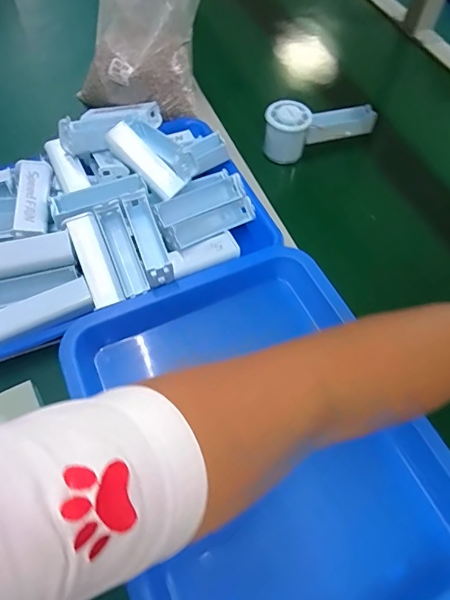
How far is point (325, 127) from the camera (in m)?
0.550
